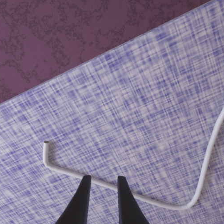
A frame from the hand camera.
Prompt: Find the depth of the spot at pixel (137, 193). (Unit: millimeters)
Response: About 304 millimeters

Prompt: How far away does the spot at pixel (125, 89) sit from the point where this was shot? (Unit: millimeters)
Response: About 246 millimeters

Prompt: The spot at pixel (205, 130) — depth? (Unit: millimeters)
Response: About 269 millimeters

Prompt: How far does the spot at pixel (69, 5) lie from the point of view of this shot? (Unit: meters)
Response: About 0.927 meters

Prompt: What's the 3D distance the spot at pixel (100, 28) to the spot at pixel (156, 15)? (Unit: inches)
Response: About 10.8 inches

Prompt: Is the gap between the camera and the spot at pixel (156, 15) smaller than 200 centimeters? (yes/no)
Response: Yes

